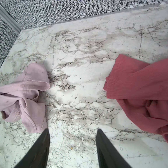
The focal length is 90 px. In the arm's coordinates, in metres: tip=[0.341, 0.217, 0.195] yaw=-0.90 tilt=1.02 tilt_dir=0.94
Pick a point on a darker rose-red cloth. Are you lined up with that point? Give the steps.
Darker rose-red cloth: at (160, 81)
Going straight down, the gripper lands at: (100, 134)
Offset right in the picture ≈ 0.142 m
Offset up in the picture ≈ 0.089 m
Picture right, in the arm's axes = (cos(yaw), sin(yaw)) = (cos(-0.90), sin(-0.90)) = (0.622, -0.783)
Picture up, in the arm's axes = (-sin(yaw), cos(yaw)) = (0.783, 0.622)
Move = offset right × picture right + offset up × picture up = 0.142 × (0.622, -0.783) + 0.089 × (0.783, 0.622) = (0.158, -0.056) m
New position = tip + move = (0.341, 0.217) + (0.158, -0.056) = (0.499, 0.161) m
Distance to move = √(0.158² + (-0.056)²) = 0.168 m
Lined up (within 0.02 m)? 0.168 ≥ 0.02, so no
